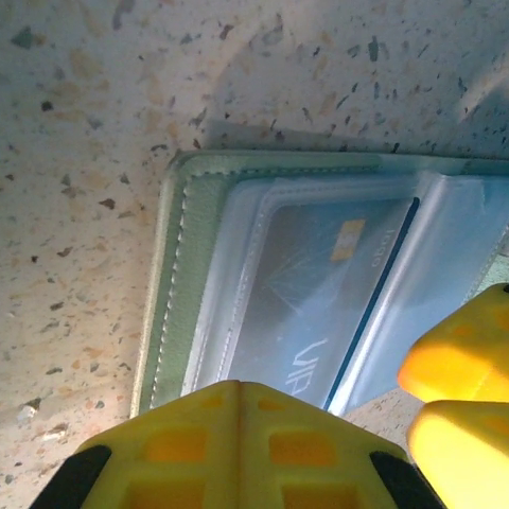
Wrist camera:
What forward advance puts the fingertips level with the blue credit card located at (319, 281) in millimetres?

around 21 mm

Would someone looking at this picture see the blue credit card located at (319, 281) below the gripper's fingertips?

no

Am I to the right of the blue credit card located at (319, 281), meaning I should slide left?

no

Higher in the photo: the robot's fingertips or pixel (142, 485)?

the robot's fingertips

